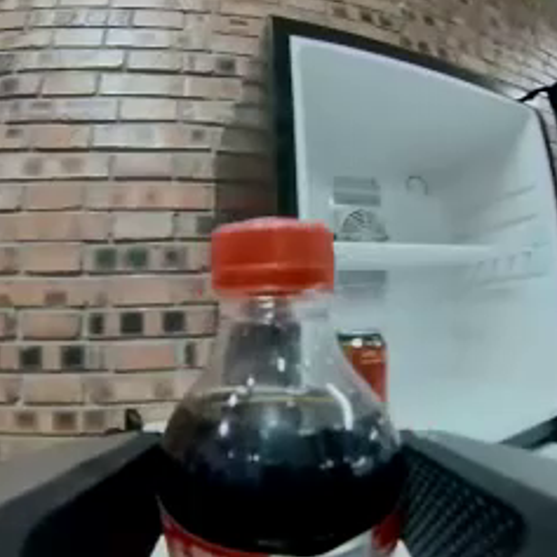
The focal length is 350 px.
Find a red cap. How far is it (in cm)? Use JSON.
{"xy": [254, 254], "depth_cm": 8.9}
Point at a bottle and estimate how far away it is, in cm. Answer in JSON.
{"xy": [283, 468], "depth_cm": 7.7}
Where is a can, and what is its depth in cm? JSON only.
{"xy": [365, 346], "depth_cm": 36.3}
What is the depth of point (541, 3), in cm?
116.3
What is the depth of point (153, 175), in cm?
65.2
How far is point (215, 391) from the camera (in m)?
0.092
